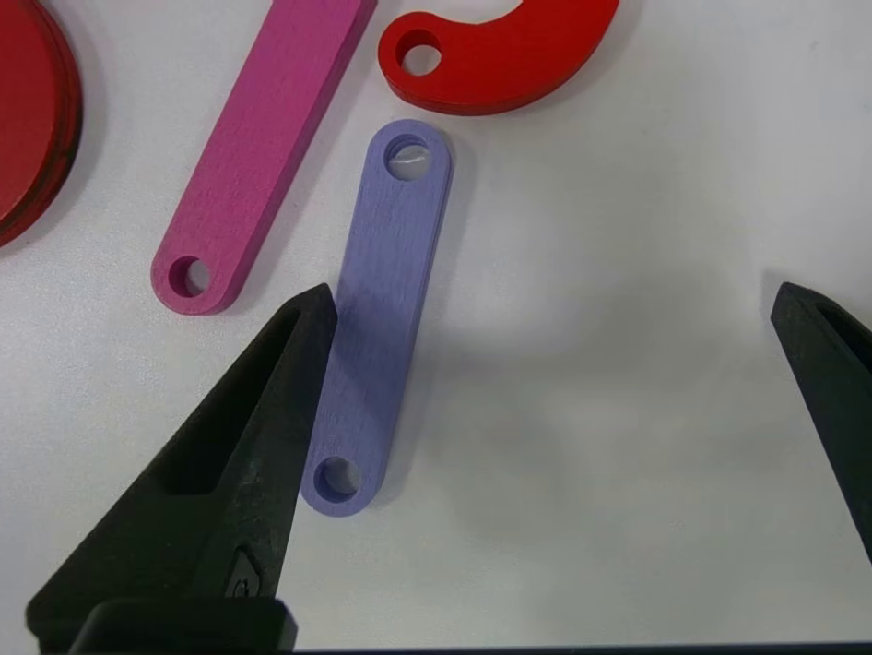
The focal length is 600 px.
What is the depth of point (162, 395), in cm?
13.6
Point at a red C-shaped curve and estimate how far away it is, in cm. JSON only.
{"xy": [517, 53], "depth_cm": 13.2}
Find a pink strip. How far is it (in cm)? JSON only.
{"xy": [304, 44], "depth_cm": 13.1}
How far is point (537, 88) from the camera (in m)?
0.13
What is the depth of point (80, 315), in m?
0.14
